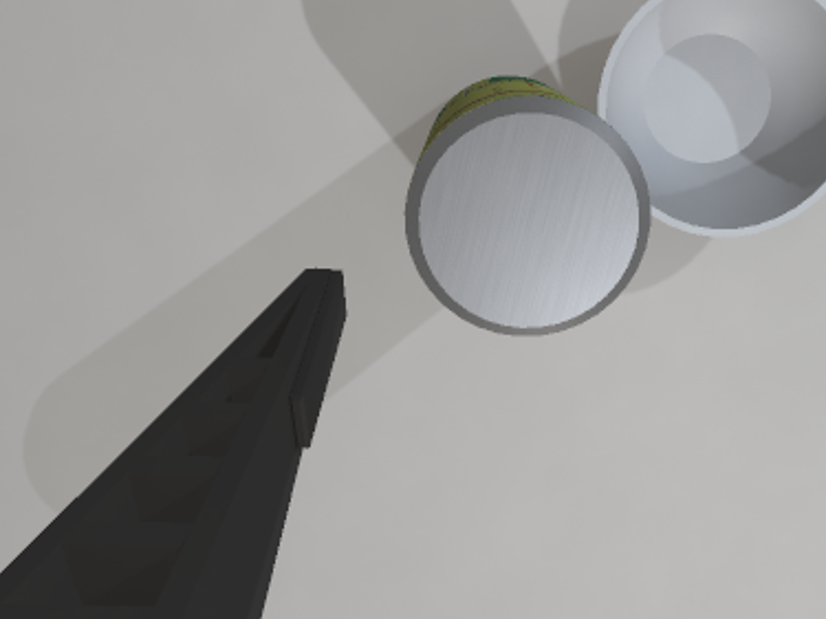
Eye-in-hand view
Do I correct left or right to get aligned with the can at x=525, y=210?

That's left.

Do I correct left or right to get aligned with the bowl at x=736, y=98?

That's right.

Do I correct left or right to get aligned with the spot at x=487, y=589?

That's left.

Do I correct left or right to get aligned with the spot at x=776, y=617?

That's right.

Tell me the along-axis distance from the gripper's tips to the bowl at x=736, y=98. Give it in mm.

207 millimeters or so.

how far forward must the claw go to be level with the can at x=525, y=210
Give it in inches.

That'd be 3.3 inches.

